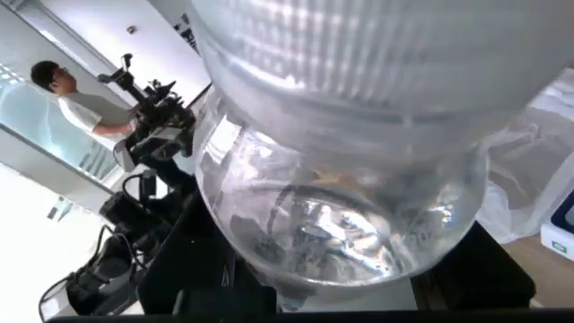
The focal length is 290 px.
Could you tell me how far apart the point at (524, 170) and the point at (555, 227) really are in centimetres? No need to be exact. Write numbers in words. sixteen centimetres
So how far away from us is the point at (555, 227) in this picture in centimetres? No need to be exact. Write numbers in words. forty centimetres
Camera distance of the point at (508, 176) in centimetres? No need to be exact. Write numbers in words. fifty-four centimetres
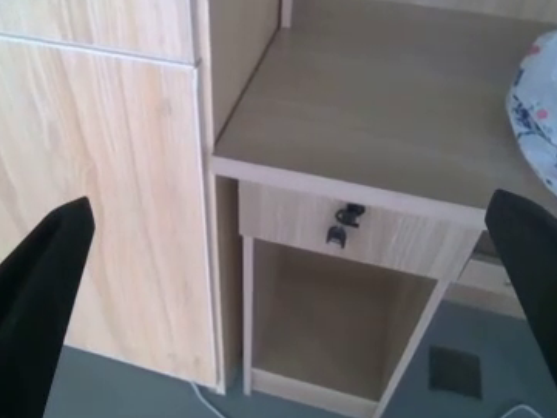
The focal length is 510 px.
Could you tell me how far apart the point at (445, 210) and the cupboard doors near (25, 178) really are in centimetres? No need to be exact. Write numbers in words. fifty-five centimetres
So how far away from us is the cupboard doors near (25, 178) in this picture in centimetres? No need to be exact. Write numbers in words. sixty-nine centimetres
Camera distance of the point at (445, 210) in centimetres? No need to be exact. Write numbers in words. fifty-six centimetres
